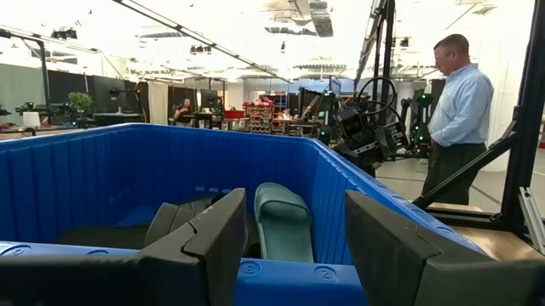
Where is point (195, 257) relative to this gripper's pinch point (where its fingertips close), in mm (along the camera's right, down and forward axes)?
(-27, 3, -51)

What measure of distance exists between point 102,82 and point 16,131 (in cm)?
169.4

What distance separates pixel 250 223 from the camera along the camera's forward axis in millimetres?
539

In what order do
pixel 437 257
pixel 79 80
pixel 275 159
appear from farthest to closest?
pixel 79 80
pixel 275 159
pixel 437 257

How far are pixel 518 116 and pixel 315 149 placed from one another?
47.9cm

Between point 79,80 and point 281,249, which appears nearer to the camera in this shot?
point 281,249

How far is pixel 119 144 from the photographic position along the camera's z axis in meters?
0.54

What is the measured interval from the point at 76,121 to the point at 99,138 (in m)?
3.90

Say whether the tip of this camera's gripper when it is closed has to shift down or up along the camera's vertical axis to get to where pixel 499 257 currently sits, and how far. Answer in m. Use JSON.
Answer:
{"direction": "down", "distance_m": 0.182}

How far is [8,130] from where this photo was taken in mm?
2841

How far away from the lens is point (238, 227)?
8.9 centimetres

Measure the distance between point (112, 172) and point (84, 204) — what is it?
8.5 cm

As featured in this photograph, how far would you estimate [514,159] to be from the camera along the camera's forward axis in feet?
2.06

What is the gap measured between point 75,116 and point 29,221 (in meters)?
4.02

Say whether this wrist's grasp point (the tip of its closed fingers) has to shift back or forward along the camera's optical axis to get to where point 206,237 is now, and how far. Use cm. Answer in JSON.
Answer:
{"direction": "back", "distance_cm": 4.3}

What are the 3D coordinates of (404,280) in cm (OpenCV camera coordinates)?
(3.1, 3.0, 6.5)

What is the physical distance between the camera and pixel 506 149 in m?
0.63

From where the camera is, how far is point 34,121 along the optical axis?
10.523ft

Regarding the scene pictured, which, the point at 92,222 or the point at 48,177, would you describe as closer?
the point at 48,177

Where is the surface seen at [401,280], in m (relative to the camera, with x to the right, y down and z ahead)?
(0.031, 0.030, 0.066)

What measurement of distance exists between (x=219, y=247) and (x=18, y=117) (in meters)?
4.56

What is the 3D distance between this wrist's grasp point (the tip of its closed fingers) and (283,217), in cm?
39.4

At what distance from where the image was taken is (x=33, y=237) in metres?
0.35

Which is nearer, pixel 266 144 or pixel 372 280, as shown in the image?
pixel 372 280

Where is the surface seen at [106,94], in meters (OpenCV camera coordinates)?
(-2.668, -0.965, 4.324)

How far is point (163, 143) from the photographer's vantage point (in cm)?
66.3

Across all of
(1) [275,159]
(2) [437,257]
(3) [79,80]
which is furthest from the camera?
(3) [79,80]
